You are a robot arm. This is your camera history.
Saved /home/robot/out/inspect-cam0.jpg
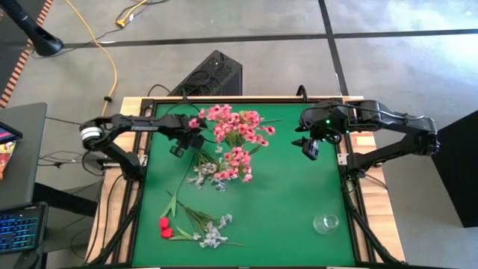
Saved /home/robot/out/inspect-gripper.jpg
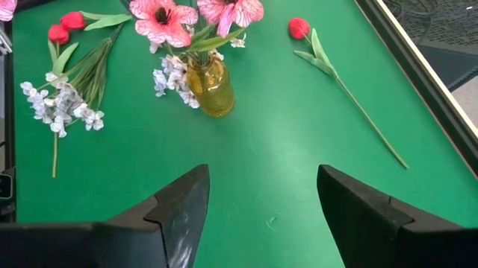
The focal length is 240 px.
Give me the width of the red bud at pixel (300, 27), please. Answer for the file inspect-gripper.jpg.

3.9 centimeters.

